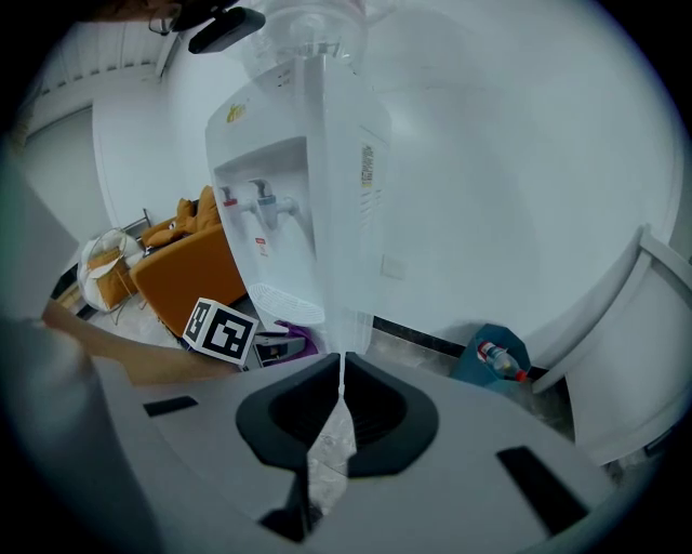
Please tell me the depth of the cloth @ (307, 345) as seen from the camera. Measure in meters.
It's roughly 0.305 meters from the lens.
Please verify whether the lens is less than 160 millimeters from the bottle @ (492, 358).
No
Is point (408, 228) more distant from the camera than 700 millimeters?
No
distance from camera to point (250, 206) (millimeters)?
Looks like 275 millimeters.
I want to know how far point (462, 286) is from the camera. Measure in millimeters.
About 508 millimeters from the camera.
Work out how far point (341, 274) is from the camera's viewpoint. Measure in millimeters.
Looks like 275 millimeters.
